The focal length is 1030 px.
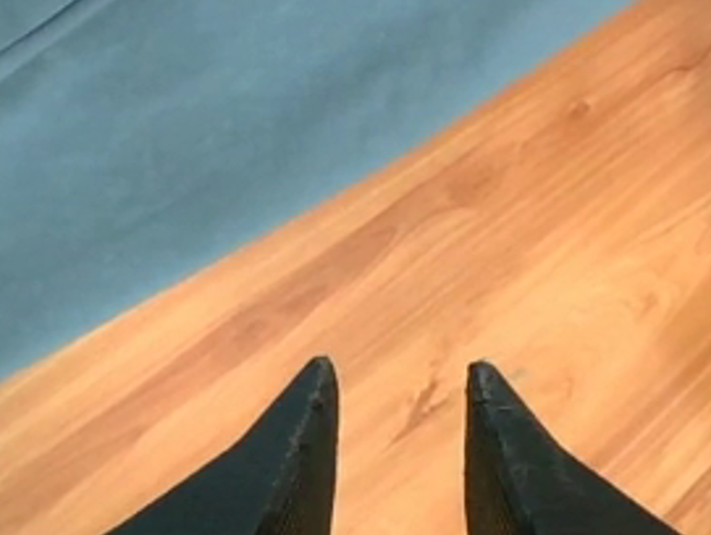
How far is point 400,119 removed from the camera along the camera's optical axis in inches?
11.65

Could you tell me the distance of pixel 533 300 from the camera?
0.353 m

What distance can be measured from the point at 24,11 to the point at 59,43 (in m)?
0.010

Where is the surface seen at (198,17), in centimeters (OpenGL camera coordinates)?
(-3.8, 6.2, -25.2)

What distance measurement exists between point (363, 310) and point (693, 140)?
0.156 meters

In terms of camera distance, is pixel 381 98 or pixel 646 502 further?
pixel 646 502

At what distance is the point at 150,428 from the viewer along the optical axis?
11.04 inches

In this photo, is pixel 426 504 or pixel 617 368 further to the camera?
pixel 617 368

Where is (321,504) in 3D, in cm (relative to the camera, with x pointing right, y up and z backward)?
(-0.4, -2.6, -11.4)

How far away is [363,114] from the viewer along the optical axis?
28.8 cm

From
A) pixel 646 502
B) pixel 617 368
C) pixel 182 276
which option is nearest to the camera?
pixel 182 276

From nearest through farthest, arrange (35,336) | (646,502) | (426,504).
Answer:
(35,336) → (426,504) → (646,502)

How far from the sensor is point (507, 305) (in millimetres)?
346

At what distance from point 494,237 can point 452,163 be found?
3.3cm

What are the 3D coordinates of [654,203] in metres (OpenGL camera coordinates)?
(0.112, 0.024, -0.377)

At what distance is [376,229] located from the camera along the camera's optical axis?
30.6cm

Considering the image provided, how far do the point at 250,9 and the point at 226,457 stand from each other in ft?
0.576

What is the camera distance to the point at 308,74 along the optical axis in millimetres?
274

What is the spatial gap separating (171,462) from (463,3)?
15.5 cm

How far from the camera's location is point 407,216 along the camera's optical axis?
31.1 centimetres

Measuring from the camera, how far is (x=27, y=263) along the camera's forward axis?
24.3 centimetres

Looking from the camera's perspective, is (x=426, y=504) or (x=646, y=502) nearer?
(x=426, y=504)

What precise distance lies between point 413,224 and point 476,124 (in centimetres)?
3.7
